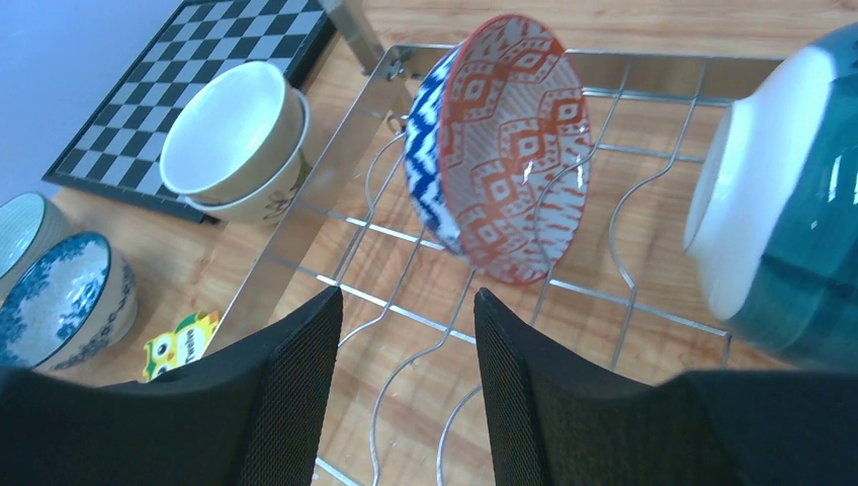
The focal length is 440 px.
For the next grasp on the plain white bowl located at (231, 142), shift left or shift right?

left

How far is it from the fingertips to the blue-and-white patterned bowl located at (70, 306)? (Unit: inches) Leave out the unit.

15.4

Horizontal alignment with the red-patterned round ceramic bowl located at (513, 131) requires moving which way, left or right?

right

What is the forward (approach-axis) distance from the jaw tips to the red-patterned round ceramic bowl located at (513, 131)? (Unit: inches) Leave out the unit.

4.7

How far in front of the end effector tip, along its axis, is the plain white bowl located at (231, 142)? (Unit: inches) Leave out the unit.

7.9

